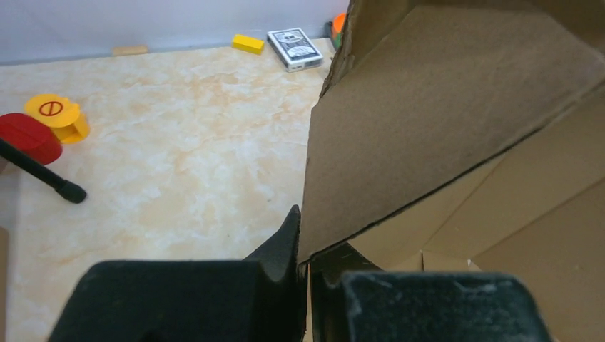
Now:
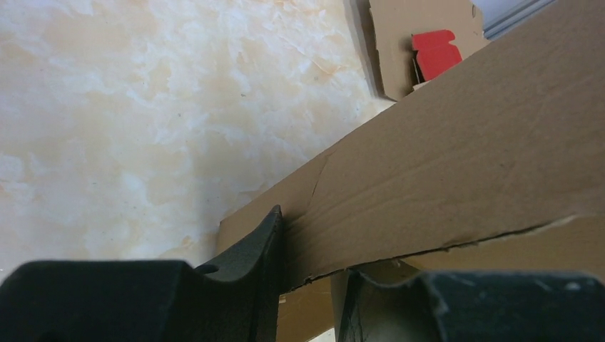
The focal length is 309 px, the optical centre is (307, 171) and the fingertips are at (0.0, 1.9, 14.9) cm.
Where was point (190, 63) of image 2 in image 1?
[226, 195]
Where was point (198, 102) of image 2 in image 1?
[238, 220]
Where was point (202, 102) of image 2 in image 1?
[241, 220]
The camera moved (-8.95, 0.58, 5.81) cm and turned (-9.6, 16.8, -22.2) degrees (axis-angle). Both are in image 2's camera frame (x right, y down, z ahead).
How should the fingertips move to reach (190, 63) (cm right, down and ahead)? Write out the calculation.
In image 1: (226, 195)
Lens distortion: small
Without the rotation = (226, 195) rotated by (9.6, -16.8, 22.2) degrees = (126, 87)
Parallax in x = 126 - 190 = -64 px
Pixels from centre = 126 - 307 = -181 px
Depth = (focal length * move right - pixels from centre * move ahead) / parallax = (309 * (-8.95) - (-181) * 5.81) / (-64) = (-2765.55 - (-1051.61)) / (-64) = -1713.94 / (-64) = 26.8 cm
Right of the camera = (x - centre x) * depth / focal length = (190 - 307) * 26.8 / 309 = -10.1 cm
Down from the camera = (y - centre y) * depth / focal length = (63 - 171) * 26.8 / 309 = -9.4 cm
From the fingertips = (right, down, depth) - fingertips = (-10.1, -9.4, 26.8) - (0.0, 1.9, 14.9) = (-10.1, -11.3, 11.9) cm
Between the fingers? no
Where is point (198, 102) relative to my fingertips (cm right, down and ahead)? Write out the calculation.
In image 1: (238, 220)
Lens distortion: small
Without the rotation = (238, 220) rotated by (9.6, -16.8, 22.2) degrees = (131, 120)
Parallax in x = 131 - 198 = -67 px
Pixels from centre = 131 - 307 = -176 px
Depth = (focal length * move right - pixels from centre * move ahead) / parallax = (309 * (-8.95) - (-176) * 5.81) / (-67) = (-2765.55 - (-1022.56)) / (-67) = -1742.99 / (-67) = 26.0 cm
Right of the camera = (x - centre x) * depth / focal length = (198 - 307) * 26.0 / 309 = -9.2 cm
Down from the camera = (y - centre y) * depth / focal length = (102 - 171) * 26.0 / 309 = -5.8 cm
From the fingertips = (right, down, depth) - fingertips = (-9.2, -5.8, 26.0) - (0.0, 1.9, 14.9) = (-9.2, -7.7, 11.1) cm
Between the fingers? no
